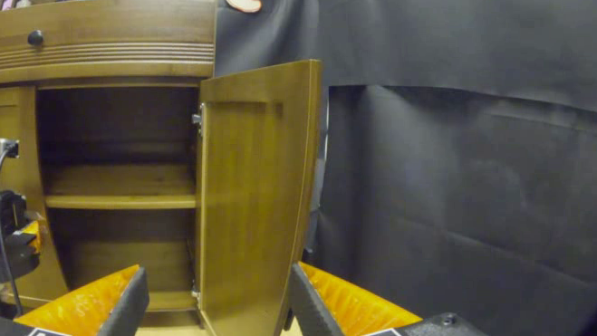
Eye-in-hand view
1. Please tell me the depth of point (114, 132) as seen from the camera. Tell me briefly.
Its depth is about 640 mm.
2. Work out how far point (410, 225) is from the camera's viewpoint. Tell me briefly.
I'd estimate 815 mm.
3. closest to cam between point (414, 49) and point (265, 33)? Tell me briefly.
Looks like point (414, 49).
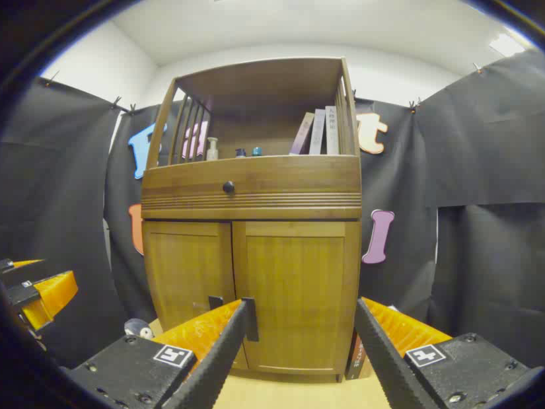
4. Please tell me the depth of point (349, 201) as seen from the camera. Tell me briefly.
Its depth is about 412 mm.
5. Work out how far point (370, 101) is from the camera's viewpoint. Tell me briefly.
I'd estimate 1034 mm.
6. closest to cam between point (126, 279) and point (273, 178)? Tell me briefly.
Looks like point (273, 178).
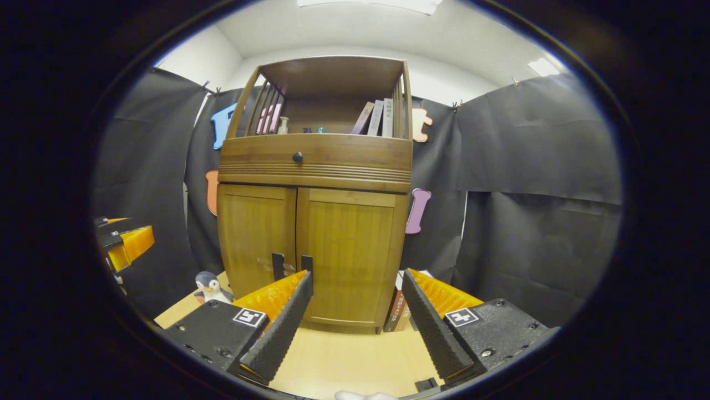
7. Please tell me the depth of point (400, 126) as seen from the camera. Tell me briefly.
Its depth is about 516 mm.
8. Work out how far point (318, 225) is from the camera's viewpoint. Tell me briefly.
I'd estimate 432 mm.
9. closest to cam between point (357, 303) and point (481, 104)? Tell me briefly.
Looks like point (357, 303).
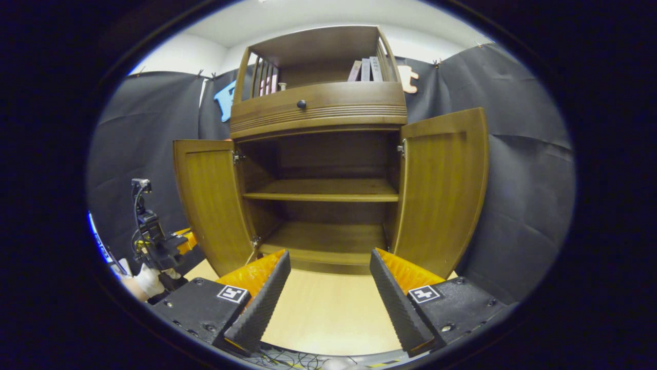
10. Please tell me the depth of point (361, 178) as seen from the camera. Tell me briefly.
Its depth is about 719 mm.
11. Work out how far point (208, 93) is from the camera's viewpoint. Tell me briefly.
I'd estimate 727 mm.
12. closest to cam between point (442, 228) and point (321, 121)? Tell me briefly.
Looks like point (442, 228).
